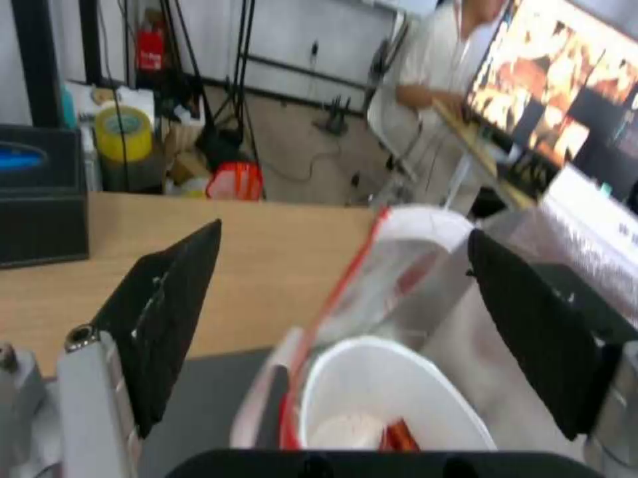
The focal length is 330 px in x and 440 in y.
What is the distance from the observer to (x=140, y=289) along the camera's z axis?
0.277 ft

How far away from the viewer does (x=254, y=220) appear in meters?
0.65

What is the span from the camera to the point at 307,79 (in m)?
2.96

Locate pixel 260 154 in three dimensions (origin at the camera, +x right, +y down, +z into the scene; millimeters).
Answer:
(-420, -454, 2349)

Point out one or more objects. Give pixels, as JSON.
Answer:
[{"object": "bowl", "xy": [385, 405]}]

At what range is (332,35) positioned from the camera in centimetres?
286.9

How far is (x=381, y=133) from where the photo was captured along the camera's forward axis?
6.563 feet

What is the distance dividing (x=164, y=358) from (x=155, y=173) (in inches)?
32.68

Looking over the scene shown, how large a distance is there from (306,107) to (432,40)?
5.217 feet

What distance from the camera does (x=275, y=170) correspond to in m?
2.29

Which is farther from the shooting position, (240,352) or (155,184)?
(155,184)

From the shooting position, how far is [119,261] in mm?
486

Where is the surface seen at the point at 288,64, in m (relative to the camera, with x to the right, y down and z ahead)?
(-0.249, -1.112, 2.760)

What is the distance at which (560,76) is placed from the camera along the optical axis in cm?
111.0

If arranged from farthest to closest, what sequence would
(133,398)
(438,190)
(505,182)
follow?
(438,190) → (505,182) → (133,398)

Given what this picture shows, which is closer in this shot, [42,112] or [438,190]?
[42,112]

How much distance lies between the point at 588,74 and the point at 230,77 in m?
2.46

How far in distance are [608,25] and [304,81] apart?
226.6 cm
